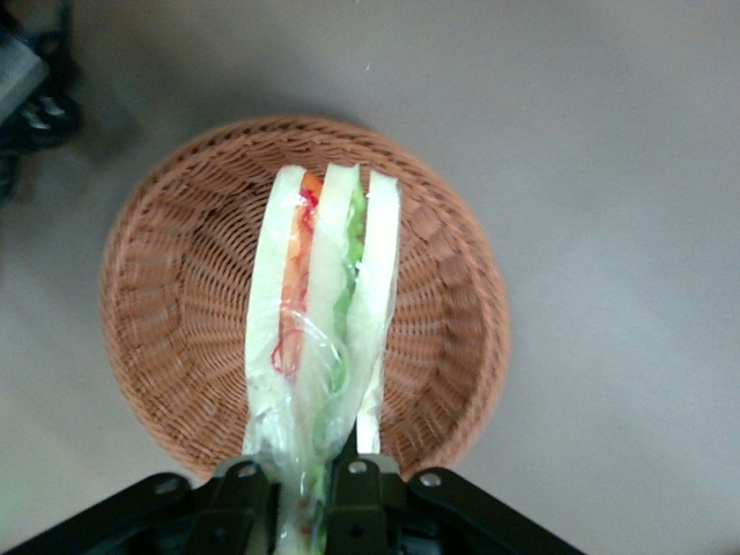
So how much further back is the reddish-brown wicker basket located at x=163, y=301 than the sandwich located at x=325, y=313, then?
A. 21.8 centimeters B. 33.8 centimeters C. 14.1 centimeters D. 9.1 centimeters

A. 21.8 centimeters

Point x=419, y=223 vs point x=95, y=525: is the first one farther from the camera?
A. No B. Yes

B. Yes

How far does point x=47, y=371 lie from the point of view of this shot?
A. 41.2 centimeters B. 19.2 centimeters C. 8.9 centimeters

A. 41.2 centimeters

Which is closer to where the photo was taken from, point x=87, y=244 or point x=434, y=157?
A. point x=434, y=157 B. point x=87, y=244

A. point x=434, y=157

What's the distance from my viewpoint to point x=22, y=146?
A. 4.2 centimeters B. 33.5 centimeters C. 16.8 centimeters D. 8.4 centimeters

B. 33.5 centimeters

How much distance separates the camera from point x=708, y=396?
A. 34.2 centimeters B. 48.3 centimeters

A. 34.2 centimeters

